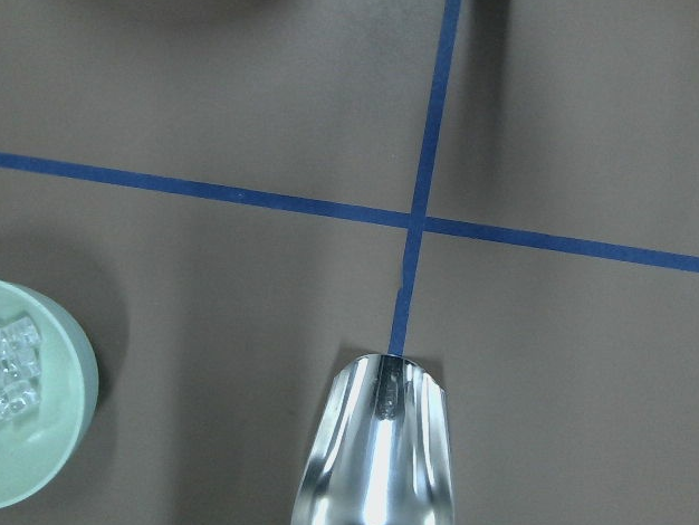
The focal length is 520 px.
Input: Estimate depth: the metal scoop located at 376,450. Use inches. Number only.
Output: 12.6
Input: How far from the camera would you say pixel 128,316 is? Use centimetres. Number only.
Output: 34.9
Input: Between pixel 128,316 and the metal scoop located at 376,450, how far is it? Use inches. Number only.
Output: 7.3
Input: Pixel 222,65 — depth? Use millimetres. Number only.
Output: 341
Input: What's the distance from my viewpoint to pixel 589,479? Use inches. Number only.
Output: 13.5
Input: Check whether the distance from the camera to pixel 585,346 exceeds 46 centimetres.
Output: No.
